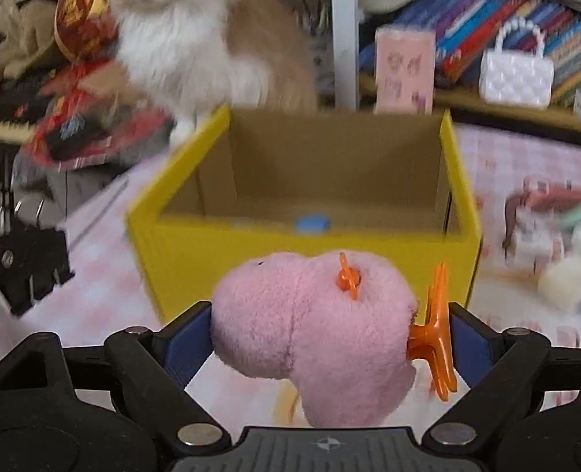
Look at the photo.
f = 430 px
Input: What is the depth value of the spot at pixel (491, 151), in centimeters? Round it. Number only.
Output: 58
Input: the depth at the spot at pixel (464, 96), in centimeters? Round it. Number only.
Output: 66
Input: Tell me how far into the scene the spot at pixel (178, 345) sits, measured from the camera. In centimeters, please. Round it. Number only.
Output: 11
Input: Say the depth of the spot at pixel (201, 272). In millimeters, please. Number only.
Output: 306
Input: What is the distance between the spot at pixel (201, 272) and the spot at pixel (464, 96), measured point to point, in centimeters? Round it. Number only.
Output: 56
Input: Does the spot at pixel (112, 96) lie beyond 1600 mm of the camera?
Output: no
